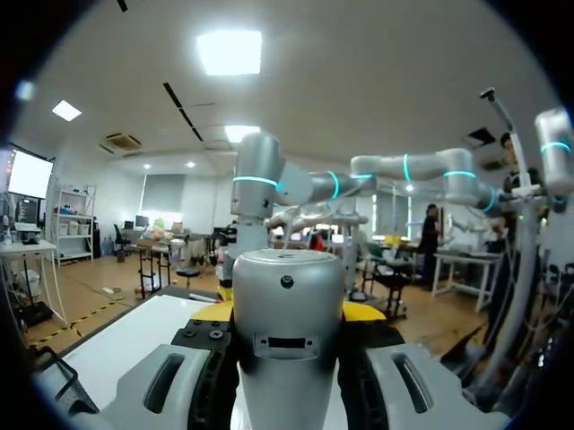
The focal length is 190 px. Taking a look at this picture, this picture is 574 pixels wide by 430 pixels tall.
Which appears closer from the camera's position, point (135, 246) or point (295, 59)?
point (295, 59)

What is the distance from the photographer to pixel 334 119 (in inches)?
97.99

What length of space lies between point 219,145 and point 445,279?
18.929 ft

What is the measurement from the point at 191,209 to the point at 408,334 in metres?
5.164

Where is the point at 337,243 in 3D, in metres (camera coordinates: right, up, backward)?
(1.233, -0.579, -4.954)

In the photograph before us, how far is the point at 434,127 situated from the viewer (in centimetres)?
203.7

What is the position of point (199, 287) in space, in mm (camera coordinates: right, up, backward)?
(-1444, -1033, -2620)

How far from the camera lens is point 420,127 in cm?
217.8

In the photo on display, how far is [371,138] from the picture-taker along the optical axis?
9.439 feet

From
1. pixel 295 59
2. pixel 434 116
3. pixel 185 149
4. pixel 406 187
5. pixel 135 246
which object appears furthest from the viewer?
pixel 406 187

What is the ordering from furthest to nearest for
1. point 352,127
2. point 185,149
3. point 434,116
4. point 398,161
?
point 185,149, point 352,127, point 434,116, point 398,161

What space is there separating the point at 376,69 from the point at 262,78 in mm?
1249

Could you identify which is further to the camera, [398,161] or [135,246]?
[135,246]

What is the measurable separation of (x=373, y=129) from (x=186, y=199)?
15.152 ft

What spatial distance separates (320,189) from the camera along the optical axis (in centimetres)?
58.6

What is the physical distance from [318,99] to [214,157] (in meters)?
2.695

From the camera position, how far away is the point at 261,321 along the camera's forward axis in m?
0.069

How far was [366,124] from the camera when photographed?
249.5cm

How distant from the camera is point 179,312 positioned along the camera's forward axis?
43.3 centimetres

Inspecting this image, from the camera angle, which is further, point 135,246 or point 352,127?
point 352,127

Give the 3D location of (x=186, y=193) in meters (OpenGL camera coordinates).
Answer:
(-2.812, 0.763, -4.493)

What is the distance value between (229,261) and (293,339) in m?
0.364

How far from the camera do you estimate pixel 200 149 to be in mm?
3545
